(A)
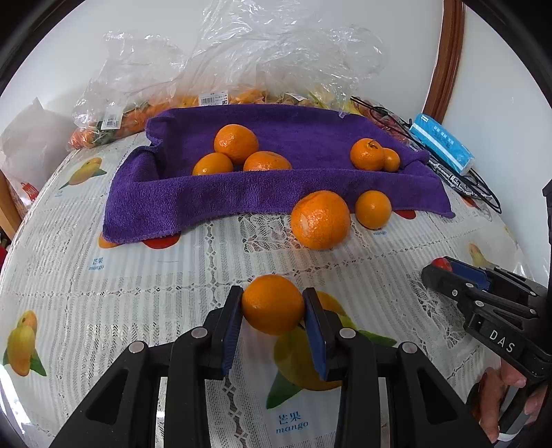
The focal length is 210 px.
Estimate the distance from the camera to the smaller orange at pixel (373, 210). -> 16.1 centimeters
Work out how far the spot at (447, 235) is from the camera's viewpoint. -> 19.0 centimeters
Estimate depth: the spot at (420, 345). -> 10.7 centimeters
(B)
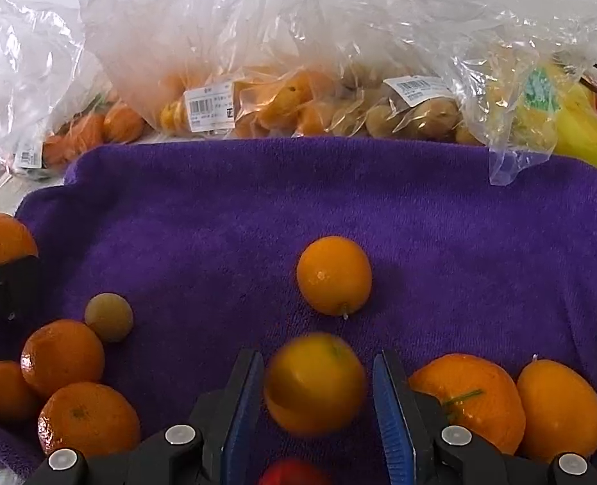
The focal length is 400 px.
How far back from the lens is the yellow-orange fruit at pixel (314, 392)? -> 11.3 centimeters
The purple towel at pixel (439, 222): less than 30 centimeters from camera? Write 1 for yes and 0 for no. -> 1
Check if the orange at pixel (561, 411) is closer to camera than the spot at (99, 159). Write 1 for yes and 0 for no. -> 1
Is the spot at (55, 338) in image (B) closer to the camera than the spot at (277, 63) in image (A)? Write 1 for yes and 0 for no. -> 1
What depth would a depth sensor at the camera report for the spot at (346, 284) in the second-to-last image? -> 14.0 centimeters
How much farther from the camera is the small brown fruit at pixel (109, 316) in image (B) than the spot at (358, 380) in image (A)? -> 11.9 centimeters
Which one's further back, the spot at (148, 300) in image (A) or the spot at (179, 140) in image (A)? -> the spot at (179, 140) in image (A)
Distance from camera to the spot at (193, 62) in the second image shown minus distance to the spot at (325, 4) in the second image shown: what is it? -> 6.2 centimeters
